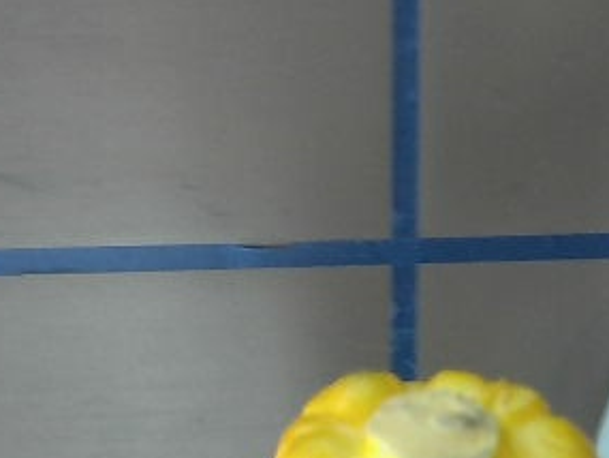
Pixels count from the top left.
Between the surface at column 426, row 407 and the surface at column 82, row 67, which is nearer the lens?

The surface at column 426, row 407.

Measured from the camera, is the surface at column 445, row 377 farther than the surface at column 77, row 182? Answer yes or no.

No.

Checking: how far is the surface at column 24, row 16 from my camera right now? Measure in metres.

Roughly 0.356 m.

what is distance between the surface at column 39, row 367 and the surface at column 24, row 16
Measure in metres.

Roughly 0.129 m.

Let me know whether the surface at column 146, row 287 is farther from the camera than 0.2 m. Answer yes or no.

Yes.

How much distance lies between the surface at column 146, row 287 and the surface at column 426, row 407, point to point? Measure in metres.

Roughly 0.261 m.

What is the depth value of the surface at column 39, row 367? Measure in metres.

Roughly 0.378 m.

